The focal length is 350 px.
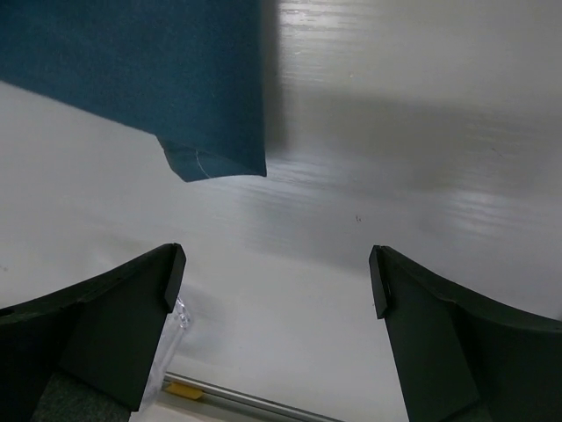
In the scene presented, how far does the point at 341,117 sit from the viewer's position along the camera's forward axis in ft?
0.520

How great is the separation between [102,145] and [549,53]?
0.731ft

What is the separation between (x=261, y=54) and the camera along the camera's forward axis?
0.154 meters

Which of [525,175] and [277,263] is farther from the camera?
[277,263]

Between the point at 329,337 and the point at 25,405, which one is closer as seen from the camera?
the point at 25,405

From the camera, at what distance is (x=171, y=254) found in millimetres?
144

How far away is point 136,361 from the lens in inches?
4.38

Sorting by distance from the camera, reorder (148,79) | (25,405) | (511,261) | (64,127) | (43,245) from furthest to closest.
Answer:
(43,245) → (64,127) → (511,261) → (148,79) → (25,405)

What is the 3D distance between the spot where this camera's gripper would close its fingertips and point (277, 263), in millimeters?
68

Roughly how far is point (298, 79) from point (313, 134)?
26 millimetres

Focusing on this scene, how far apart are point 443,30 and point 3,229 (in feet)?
1.067

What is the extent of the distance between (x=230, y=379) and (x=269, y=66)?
25.3cm

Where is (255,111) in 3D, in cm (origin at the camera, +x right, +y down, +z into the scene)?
(-1.5, -4.4, 15.7)

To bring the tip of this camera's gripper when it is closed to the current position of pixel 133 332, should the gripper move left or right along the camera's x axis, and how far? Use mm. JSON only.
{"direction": "left", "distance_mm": 44}

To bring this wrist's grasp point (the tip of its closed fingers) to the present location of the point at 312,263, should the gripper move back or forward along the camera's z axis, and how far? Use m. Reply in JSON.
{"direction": "forward", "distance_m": 0.060}

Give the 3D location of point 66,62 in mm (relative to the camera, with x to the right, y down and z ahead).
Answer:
(-99, -64, 151)

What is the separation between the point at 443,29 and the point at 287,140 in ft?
0.264

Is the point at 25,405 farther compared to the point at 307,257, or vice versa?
the point at 307,257

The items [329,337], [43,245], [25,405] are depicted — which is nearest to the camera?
[25,405]

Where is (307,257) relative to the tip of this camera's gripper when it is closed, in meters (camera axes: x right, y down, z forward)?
(0.017, 0.010, 0.058)

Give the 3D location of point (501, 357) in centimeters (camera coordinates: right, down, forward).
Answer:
(3.8, 2.6, 6.0)

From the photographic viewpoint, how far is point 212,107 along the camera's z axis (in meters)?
0.148

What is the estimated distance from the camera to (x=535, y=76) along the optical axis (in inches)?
5.24

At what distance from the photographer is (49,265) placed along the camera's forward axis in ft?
0.900

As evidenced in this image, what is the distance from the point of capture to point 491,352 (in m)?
0.064

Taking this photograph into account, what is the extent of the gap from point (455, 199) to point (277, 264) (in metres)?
0.109

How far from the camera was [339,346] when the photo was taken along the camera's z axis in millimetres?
240
